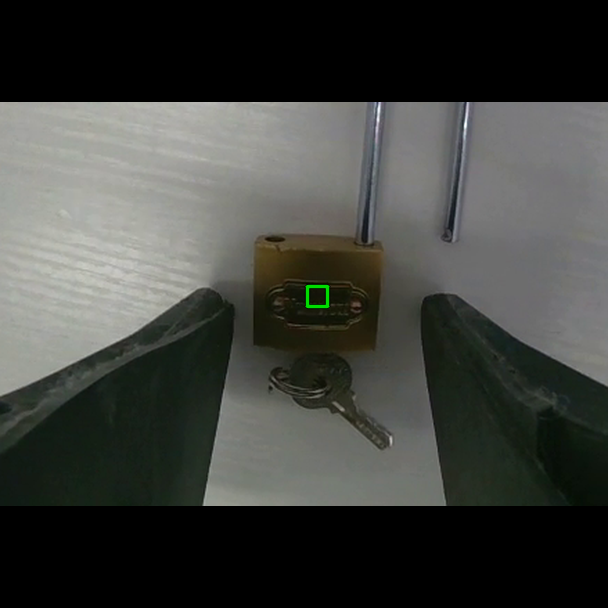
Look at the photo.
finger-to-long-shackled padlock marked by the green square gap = 0.8 cm
